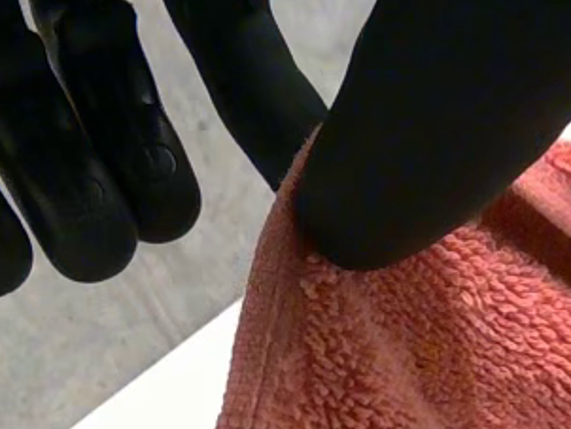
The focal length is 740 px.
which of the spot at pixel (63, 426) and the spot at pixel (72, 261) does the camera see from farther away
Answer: Farther: the spot at pixel (63, 426)
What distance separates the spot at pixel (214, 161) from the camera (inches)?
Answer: 29.6 inches, roughly.
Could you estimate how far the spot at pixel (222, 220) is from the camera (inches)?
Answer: Estimated at 29.7 inches.
